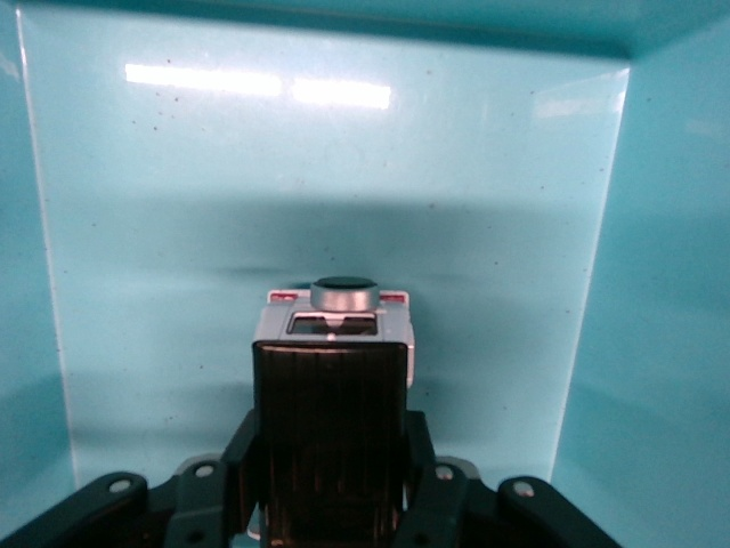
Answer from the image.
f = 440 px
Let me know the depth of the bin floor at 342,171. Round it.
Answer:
17 centimetres.
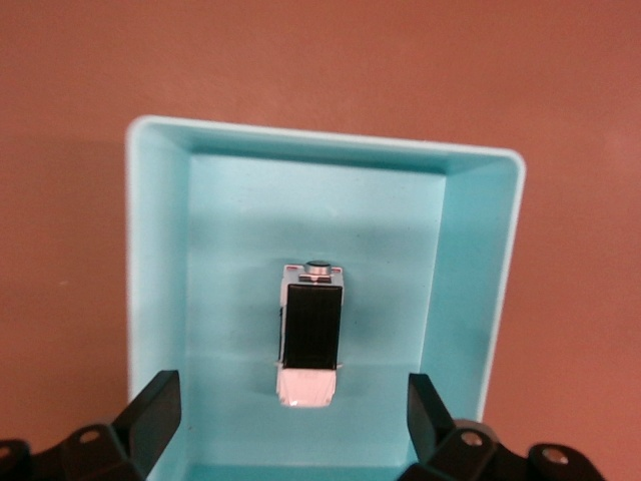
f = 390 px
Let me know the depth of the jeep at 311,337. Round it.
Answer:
30 centimetres.
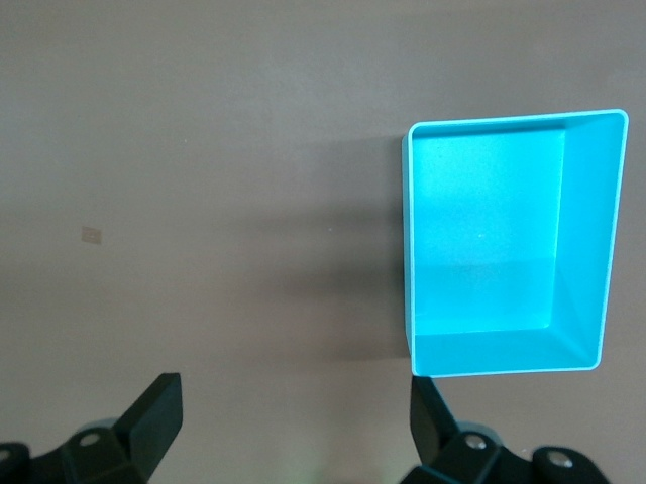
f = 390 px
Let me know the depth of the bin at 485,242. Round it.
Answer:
56 centimetres.
